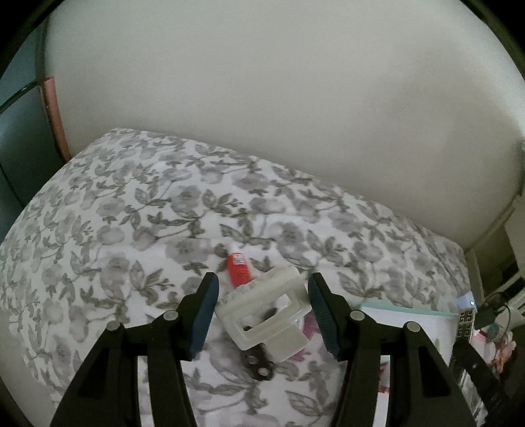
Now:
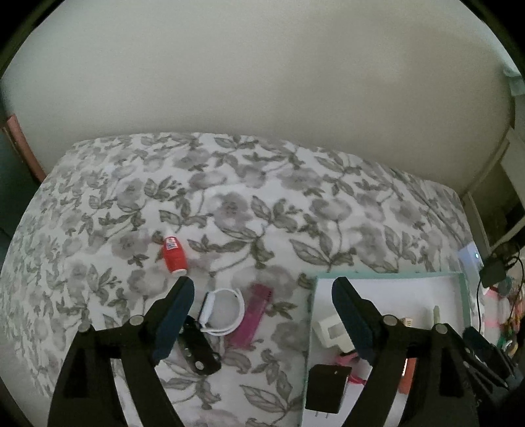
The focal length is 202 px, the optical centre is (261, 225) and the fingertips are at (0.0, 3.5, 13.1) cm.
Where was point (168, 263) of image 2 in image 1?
[233, 277]
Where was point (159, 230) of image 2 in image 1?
[223, 244]
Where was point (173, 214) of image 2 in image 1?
[235, 231]
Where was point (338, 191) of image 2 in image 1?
[373, 237]
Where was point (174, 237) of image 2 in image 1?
[241, 254]
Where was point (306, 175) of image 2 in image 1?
[350, 219]
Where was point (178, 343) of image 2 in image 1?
[241, 351]
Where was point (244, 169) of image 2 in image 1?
[301, 204]
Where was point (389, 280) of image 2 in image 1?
[404, 313]
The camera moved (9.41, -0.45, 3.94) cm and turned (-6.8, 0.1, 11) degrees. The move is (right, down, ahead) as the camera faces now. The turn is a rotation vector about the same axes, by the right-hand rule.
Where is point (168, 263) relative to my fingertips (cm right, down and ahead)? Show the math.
In image 1: (233, 277)
Lens distortion: too large to triangulate
Estimated depth ≈ 23.6 cm
Right of the camera ≈ -11.8 cm
Down from the camera ≈ 4.9 cm
From the fingertips = (right, down, depth) - fingertips = (-11.8, 4.9, 23.6) - (0.0, 3.5, 13.1) = (-11.8, 1.4, 10.5) cm
Between the fingers? no
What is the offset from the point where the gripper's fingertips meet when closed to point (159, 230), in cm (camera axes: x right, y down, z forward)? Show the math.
In image 1: (223, 244)
Lens distortion: too large to triangulate
Estimated depth ≈ 27.9 cm
Right of the camera ≈ -15.5 cm
Down from the camera ≈ 0.7 cm
From the fingertips = (right, down, depth) - fingertips = (-15.5, 0.7, 27.9) - (0.0, 3.5, 13.1) = (-15.5, -2.8, 14.8) cm
Between the fingers? no
